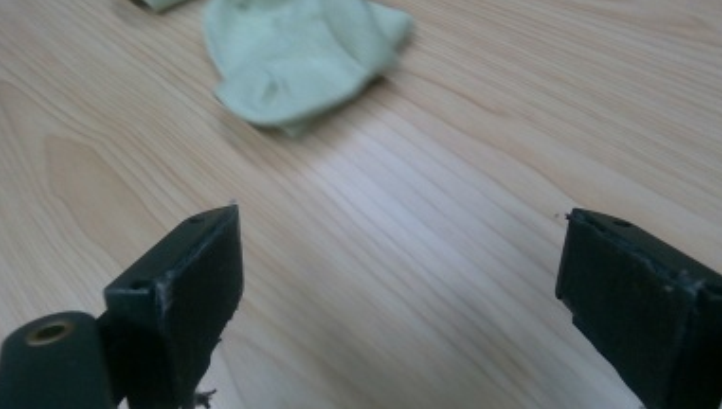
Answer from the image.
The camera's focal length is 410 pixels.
Question: depth from camera for the spot at 146,40
I need it in millimeters.
Answer: about 211 mm

Question: Given the spot at 679,336 and the spot at 376,180, return the one farther from the camera.
Answer: the spot at 376,180

Question: Is the spot at 4,44 more remote from the camera than the spot at 580,23? (Y/N)
Answer: Y

